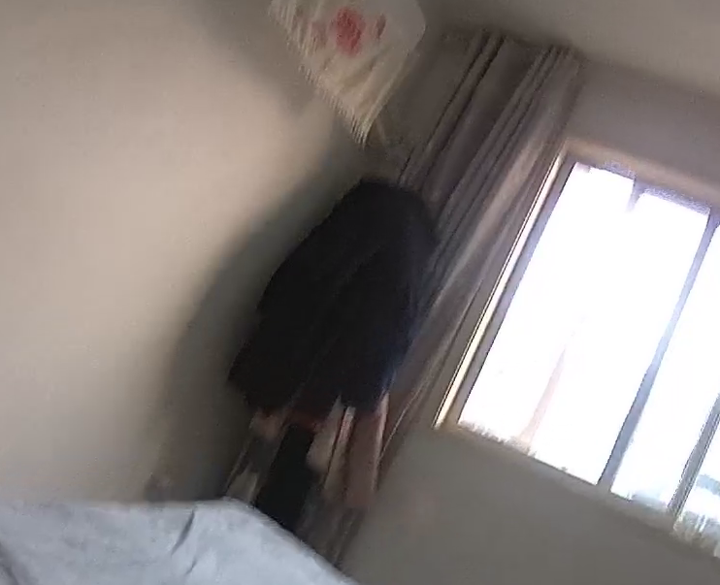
camera to point (x=457, y=387) distance pls
Answer in metres. Just the number.
2.71

Which is the more faraway one, point (x=540, y=44) or point (x=343, y=457)?
point (x=540, y=44)

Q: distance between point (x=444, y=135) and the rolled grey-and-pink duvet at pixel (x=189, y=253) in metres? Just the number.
not in view

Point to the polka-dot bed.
polka-dot bed not visible

